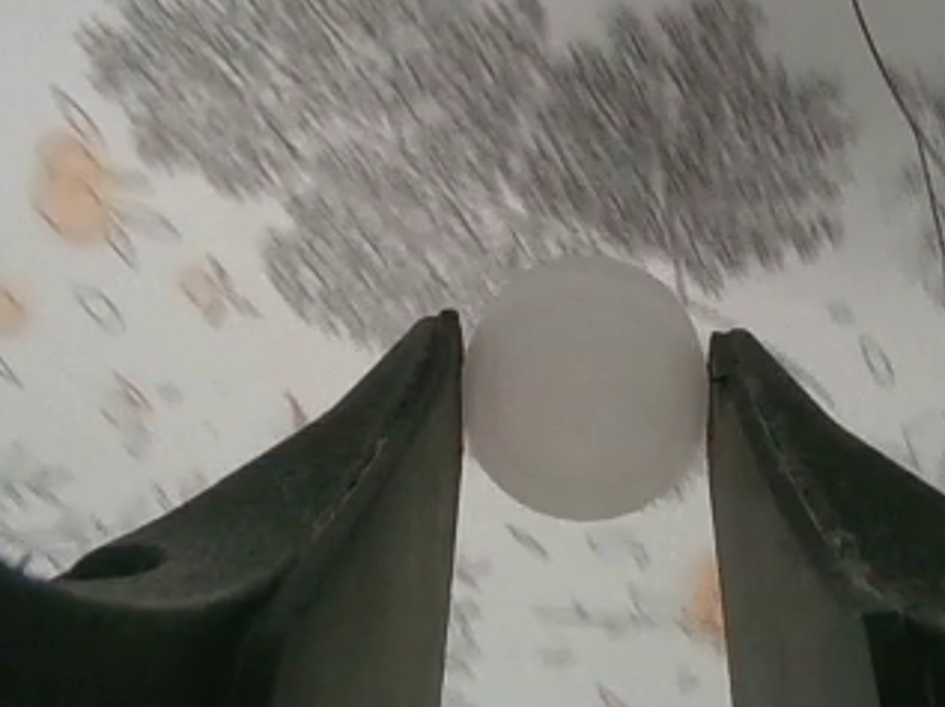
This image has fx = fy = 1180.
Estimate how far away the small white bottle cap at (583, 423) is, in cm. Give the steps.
Real size ≈ 3.3 cm
Endpoints: (579, 520), (592, 258)
Size in the image = √((592 - 579)² + (520 - 258)²) = 262 px
Depth = focal length · real size / size in the image = 1180 · 3.3 / 262 = 14.9 cm
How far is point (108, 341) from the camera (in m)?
0.20
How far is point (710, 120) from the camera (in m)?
0.18
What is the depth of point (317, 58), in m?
0.18
